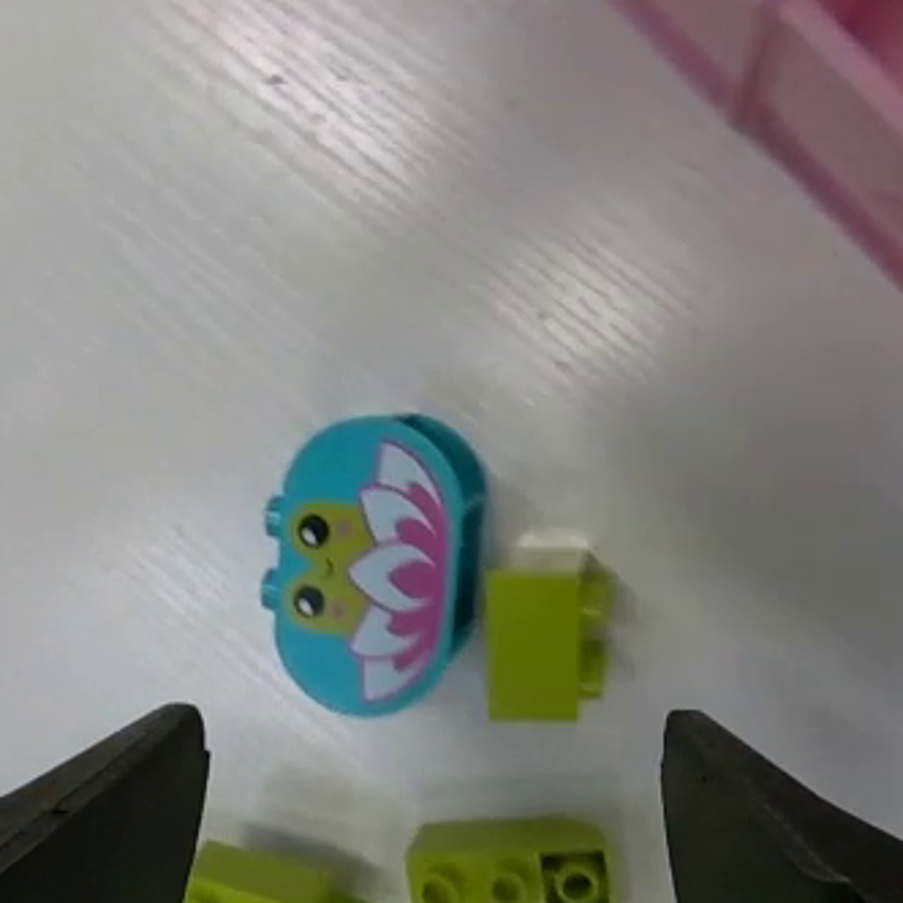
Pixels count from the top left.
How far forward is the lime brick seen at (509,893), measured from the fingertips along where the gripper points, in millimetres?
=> Roughly 23 millimetres.
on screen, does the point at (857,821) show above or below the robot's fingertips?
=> Below.
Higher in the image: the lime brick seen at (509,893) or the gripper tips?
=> The gripper tips.
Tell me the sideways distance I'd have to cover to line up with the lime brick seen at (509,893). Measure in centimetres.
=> Right by 1.5 centimetres.
